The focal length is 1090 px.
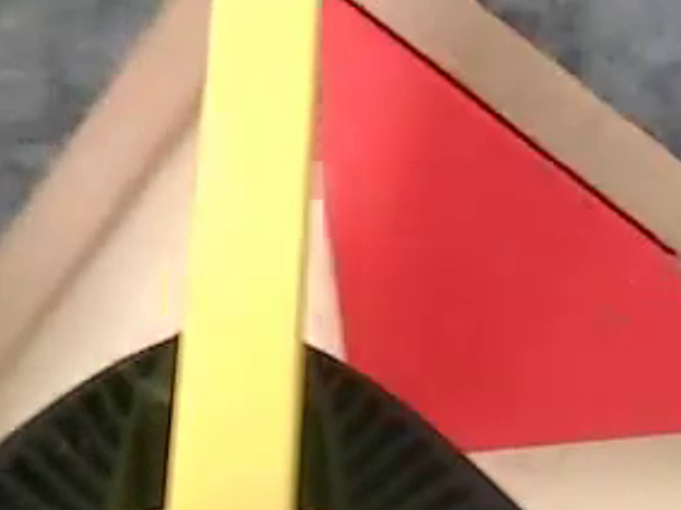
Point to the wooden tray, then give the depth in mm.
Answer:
[32, 261], 150 mm

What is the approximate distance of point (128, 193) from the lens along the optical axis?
0.15m

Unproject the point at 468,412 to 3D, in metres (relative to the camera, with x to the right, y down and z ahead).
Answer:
(0.017, 0.022, 0.153)

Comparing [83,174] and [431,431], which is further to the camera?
[83,174]

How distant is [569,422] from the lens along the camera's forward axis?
0.502ft

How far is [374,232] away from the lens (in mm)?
148

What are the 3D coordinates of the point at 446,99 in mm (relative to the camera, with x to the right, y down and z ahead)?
(14, -20, 143)

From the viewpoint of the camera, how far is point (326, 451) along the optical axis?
0.354ft

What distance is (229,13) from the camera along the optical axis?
100 mm

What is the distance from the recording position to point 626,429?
15.3 cm

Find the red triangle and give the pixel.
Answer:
(523, 273)

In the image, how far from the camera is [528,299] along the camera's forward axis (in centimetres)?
14.9

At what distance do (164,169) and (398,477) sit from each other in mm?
64

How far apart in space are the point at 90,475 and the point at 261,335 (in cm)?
2.0

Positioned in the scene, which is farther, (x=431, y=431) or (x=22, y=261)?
(x=22, y=261)

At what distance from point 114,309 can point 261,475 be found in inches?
2.53

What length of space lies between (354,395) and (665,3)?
0.238ft

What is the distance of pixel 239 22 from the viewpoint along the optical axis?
100 millimetres

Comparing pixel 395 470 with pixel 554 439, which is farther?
pixel 554 439
